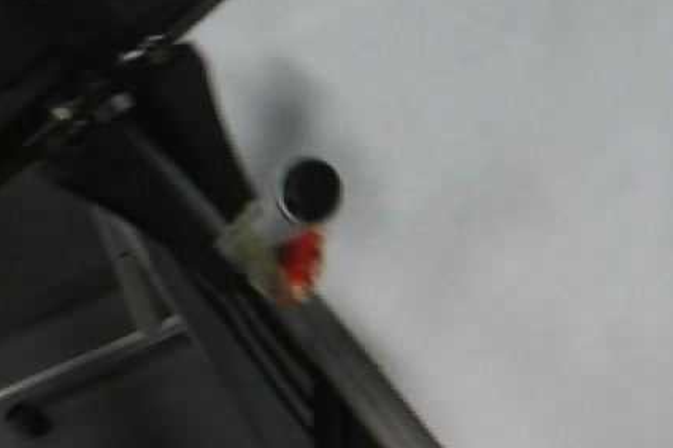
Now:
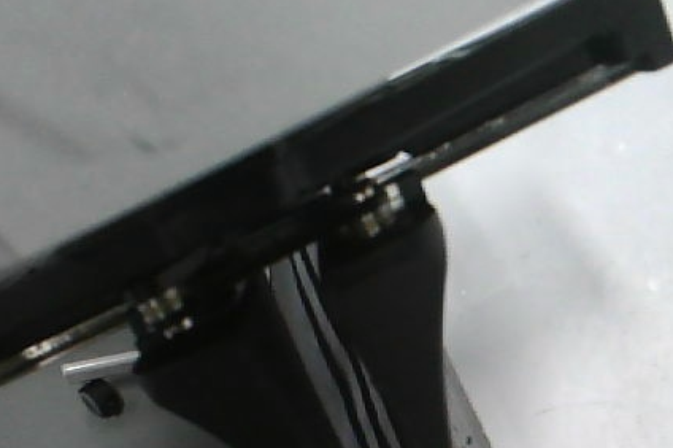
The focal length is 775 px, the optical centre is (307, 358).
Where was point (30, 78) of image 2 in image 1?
moved
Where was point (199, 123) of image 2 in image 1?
moved
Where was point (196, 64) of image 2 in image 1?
moved
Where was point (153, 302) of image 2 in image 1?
moved
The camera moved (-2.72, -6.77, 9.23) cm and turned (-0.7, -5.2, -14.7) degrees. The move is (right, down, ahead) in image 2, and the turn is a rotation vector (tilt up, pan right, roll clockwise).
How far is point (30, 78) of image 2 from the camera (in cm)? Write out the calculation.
In image 1: it moved, so can't triangulate
Depth ~ 7.5 cm
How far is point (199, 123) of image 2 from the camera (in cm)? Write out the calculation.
In image 1: it moved, so can't triangulate
Depth ~ 8.1 cm
